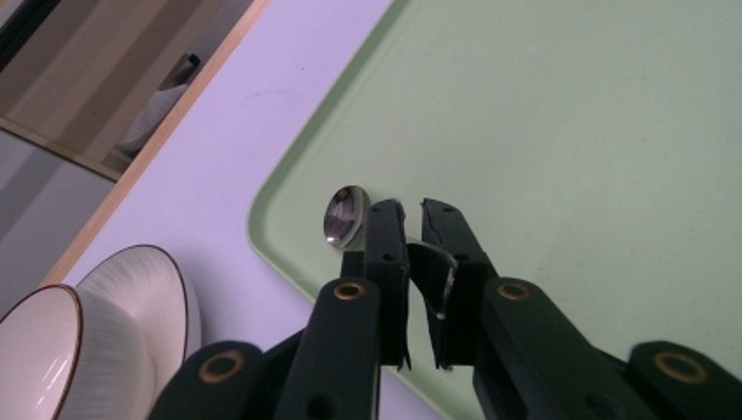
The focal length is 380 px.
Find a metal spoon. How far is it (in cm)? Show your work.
Pixel: (349, 205)
Endpoints: (339, 249), (351, 185)
Size in pixels = sqrt((351 - 339)**2 + (249 - 185)**2) = 65 px
Physical size ~ 3.6 cm
Depth = focal length * physical size / size in pixels = 380 * 3.6 / 65 = 21.0 cm
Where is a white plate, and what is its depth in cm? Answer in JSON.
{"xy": [137, 279], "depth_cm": 28.3}
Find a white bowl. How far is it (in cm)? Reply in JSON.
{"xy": [76, 363], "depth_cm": 17.6}
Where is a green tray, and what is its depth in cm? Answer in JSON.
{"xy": [541, 112], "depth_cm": 19.2}
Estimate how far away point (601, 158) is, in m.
0.17
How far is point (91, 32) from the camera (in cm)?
110.0
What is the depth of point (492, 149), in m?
0.20
